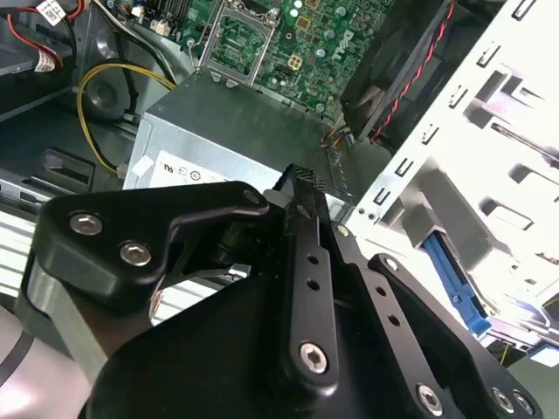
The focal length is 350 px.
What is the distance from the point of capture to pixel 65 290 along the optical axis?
0.222 feet

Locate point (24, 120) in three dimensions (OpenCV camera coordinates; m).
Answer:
(-0.209, -0.072, 0.283)

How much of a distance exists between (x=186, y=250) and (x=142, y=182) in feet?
0.47

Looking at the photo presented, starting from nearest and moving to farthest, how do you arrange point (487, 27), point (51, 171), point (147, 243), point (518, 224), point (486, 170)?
point (147, 243), point (487, 27), point (51, 171), point (486, 170), point (518, 224)

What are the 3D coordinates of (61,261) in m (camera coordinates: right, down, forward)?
(-0.042, 0.010, 0.067)

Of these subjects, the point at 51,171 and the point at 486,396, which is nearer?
the point at 486,396

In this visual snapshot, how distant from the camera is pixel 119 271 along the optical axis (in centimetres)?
6.5

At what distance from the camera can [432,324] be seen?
0.10m

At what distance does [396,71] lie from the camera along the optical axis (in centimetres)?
18.6

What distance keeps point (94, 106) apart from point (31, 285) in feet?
1.07

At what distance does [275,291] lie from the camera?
0.282ft

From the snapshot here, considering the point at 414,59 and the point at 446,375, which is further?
the point at 414,59

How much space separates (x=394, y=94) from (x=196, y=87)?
0.15 meters

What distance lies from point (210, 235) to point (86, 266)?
1.68 inches

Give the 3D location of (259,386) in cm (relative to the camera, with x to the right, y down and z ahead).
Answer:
(-0.3, 3.2, 6.2)

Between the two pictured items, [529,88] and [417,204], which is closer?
[529,88]

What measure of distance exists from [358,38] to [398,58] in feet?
0.40

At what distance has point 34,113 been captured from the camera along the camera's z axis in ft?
0.98

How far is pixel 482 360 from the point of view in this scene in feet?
0.28

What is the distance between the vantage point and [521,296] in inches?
13.17

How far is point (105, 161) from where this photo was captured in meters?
0.30

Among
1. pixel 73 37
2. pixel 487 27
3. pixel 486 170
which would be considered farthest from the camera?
pixel 486 170

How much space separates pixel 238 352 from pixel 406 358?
0.115ft
